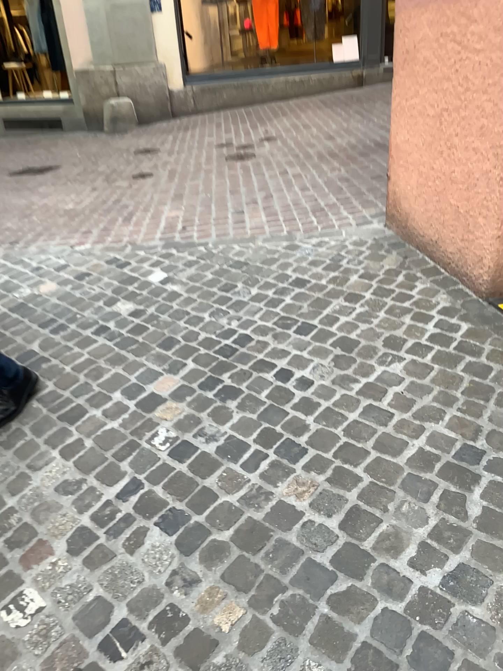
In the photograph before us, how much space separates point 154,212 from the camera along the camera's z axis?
4266 mm

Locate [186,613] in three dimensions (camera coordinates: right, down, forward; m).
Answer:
(-0.17, 0.74, 1.44)

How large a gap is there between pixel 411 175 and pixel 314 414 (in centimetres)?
150

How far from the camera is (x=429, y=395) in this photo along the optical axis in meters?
2.02

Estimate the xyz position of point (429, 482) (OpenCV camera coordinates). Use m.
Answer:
(0.54, 0.46, 1.68)

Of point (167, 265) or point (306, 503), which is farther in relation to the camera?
point (167, 265)

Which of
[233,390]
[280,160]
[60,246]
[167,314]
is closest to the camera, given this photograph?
[233,390]

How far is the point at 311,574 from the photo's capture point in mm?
1479

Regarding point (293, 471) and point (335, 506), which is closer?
point (335, 506)

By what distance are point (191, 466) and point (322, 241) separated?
184 centimetres

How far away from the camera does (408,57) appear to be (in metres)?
2.69

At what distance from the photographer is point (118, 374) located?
2395 mm

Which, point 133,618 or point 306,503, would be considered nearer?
point 133,618

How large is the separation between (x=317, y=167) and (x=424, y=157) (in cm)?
203

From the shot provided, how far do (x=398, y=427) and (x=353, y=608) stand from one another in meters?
0.68

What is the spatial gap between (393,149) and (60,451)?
218 centimetres

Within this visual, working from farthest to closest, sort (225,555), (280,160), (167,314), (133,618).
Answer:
1. (280,160)
2. (167,314)
3. (225,555)
4. (133,618)

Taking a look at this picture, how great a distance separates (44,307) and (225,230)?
4.26ft

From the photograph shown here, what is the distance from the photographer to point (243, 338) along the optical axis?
8.22ft

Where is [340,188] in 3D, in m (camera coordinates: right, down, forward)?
(0.66, -1.02, 4.10)

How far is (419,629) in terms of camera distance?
1315 millimetres

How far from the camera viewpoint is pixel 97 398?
2.27 m

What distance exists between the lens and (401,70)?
109 inches
